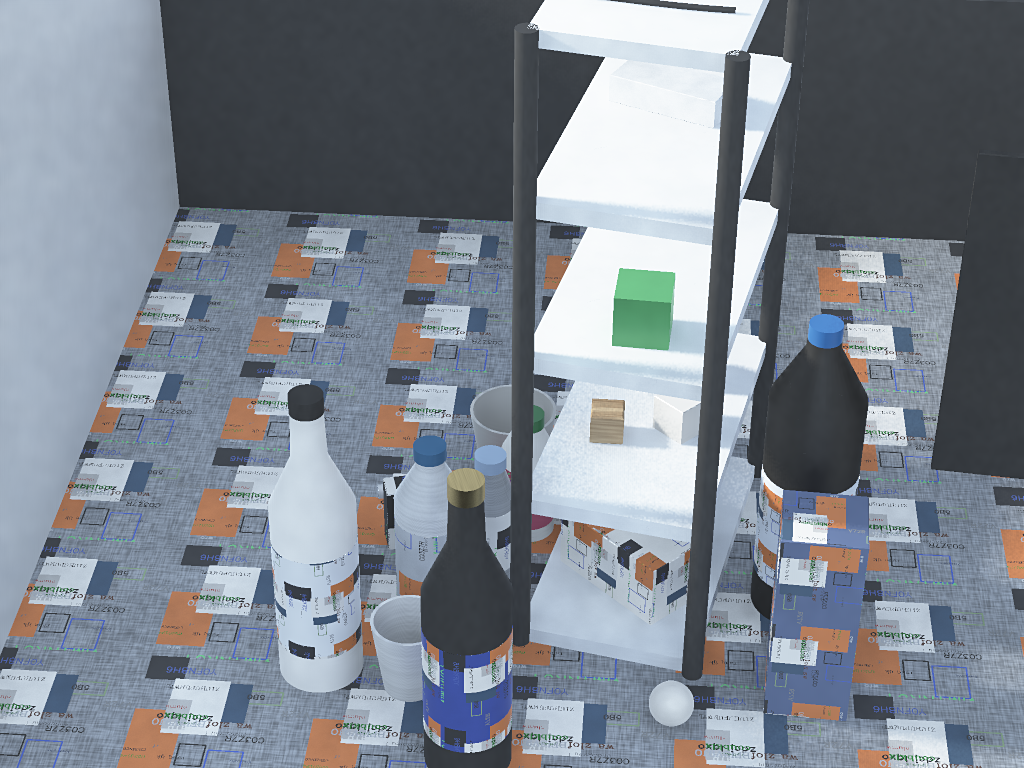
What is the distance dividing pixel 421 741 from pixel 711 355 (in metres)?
0.43

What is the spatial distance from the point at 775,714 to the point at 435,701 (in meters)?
0.32

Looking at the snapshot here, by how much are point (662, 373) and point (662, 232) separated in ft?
0.46

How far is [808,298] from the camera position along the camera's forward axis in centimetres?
244.7

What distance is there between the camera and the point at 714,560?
203.7 centimetres

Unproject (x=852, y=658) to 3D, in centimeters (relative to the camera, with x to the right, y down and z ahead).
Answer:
(29.4, 23.7, 183.7)

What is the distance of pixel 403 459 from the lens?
2.19m

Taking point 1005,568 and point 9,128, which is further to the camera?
point 1005,568

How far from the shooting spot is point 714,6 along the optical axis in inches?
64.27

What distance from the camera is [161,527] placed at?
2.10 metres

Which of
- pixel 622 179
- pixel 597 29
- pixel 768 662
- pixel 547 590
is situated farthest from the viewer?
pixel 547 590

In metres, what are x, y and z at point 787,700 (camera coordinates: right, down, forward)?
(0.243, 0.279, 1.874)

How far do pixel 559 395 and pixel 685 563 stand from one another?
38.3cm

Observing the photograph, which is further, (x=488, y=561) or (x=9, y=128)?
(x=9, y=128)

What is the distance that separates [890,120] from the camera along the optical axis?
2.47 meters

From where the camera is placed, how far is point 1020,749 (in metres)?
1.85

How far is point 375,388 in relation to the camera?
7.526ft

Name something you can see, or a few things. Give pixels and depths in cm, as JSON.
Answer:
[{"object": "ball", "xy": [671, 703], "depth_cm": 184.9}, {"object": "bottle", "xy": [467, 640], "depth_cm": 171.7}]
